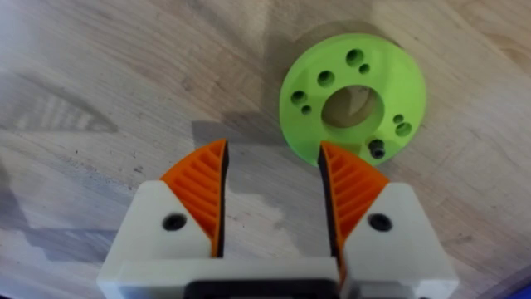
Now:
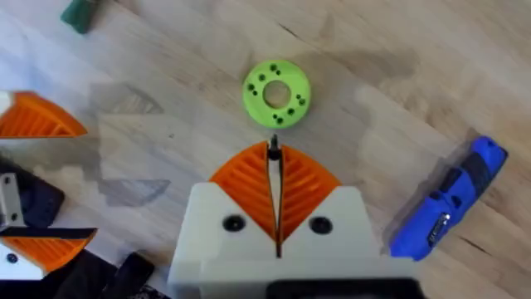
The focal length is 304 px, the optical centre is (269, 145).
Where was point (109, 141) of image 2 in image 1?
[24, 175]
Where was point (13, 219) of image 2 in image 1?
out of view
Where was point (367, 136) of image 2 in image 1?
[501, 177]
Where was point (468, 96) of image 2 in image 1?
out of view
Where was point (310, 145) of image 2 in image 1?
hidden
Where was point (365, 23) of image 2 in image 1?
out of view
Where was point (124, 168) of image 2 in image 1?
[64, 214]
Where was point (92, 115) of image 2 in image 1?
out of view
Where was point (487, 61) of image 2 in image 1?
out of view
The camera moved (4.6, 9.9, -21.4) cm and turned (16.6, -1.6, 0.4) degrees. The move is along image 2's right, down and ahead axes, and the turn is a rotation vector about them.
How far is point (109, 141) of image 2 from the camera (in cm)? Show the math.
Match in image 1: (24, 175)
Lens distortion: small
Corrected for the turn = (24, 175) rotated by (-16.6, 1.6, -0.4) degrees = (21, 269)
Shift in y = 269 - 141 = 128 px
Pixels from centre = 269 - 145 = 124 px
Depth = (focal length × move down - pixels from centre × move ahead) / shift = (304 × 9.9 - 124 × (-21.4)) / 128 = (3009.6 - (-2653.6)) / 128 = 5663.2 / 128 = 44.2 cm
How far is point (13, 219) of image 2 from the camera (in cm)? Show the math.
Match in image 1: out of view, so can't triangulate
Depth ≈ 30.7 cm
